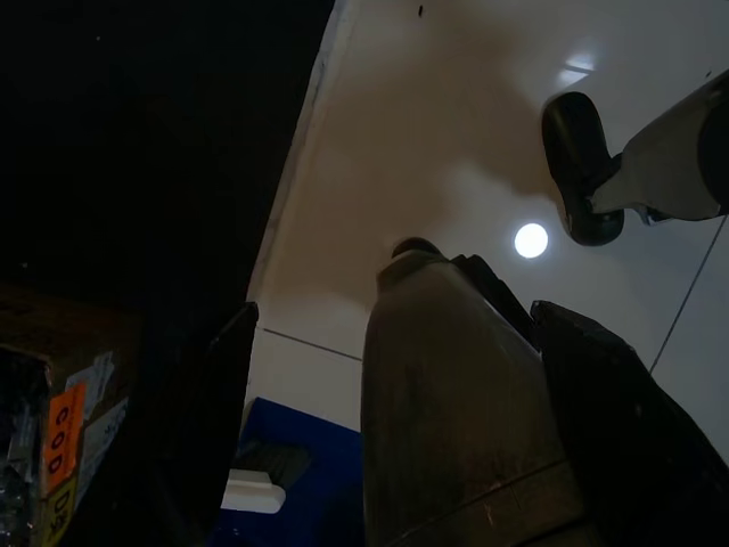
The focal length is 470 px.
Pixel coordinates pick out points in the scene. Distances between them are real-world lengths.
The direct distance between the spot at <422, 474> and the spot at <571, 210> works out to 55.3cm.
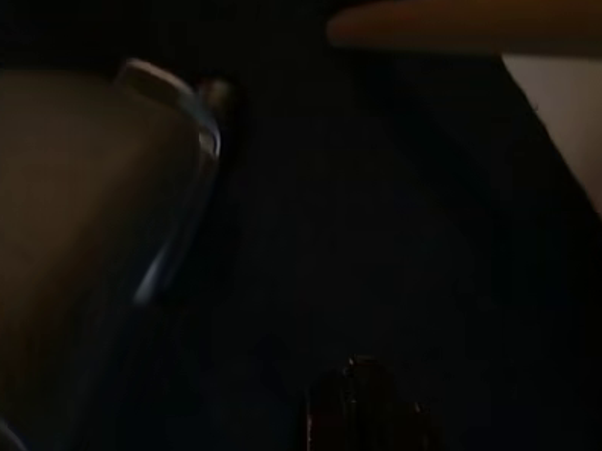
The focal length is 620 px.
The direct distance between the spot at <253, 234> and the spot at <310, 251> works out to 6.4cm.
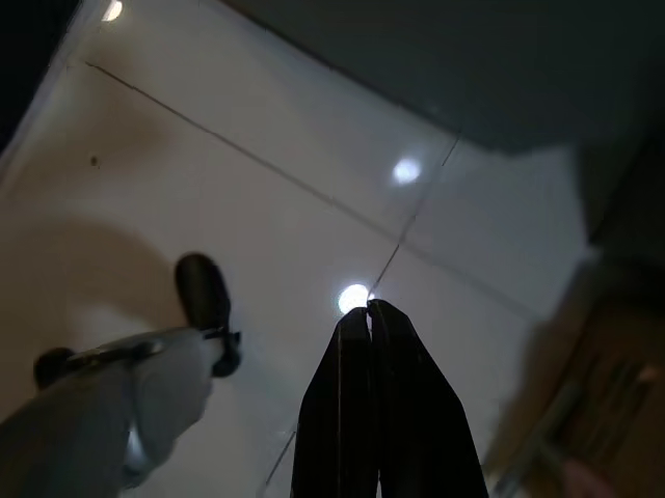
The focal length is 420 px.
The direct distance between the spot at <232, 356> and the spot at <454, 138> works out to 48.6cm.
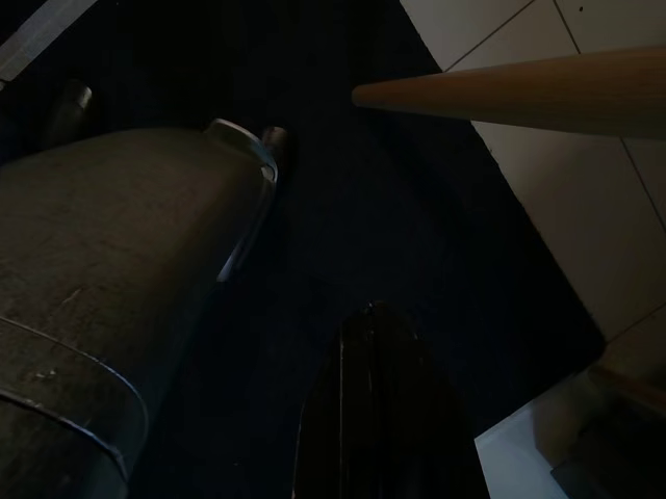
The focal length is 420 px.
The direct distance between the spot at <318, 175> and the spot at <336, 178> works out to 2.7cm.
